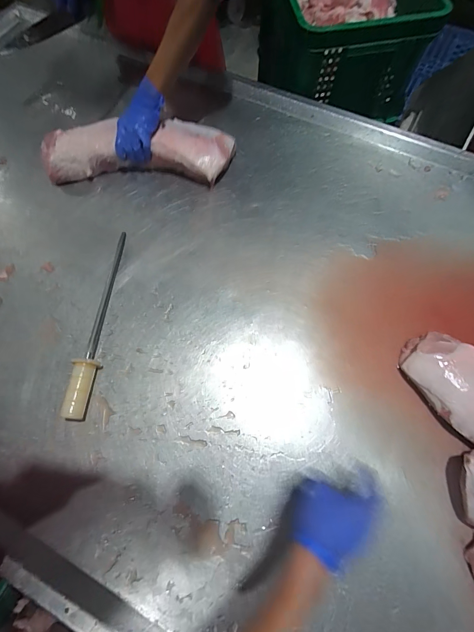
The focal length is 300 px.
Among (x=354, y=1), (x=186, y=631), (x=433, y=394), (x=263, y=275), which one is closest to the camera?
(x=186, y=631)

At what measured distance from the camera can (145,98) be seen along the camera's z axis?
26.16 inches

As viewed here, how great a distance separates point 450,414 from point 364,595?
317 mm

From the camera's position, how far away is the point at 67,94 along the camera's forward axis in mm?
926

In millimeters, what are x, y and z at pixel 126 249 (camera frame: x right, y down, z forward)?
(-248, -149, 668)

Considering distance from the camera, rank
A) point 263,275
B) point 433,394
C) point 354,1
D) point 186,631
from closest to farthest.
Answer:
point 186,631 → point 433,394 → point 263,275 → point 354,1

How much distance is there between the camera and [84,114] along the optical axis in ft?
3.118

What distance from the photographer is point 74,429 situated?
0.534 metres

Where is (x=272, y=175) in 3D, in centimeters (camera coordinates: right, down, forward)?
(9.0, -35.0, 74.3)

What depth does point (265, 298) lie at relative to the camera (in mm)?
634

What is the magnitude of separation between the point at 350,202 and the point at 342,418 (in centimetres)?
50.8

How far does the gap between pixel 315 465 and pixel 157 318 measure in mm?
406

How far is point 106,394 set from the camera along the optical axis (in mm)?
557

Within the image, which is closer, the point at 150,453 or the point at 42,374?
the point at 150,453

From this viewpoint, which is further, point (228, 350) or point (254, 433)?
point (228, 350)

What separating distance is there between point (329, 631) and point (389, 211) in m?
0.798

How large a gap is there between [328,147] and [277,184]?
7.61 inches

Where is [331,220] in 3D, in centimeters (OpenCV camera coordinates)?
(22.5, -22.6, 70.7)

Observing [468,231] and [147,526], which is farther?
[468,231]

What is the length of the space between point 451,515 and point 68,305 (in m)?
0.804

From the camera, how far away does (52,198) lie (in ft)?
2.436

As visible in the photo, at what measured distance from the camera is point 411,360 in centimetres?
55.5

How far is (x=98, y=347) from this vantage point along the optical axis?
1.914ft
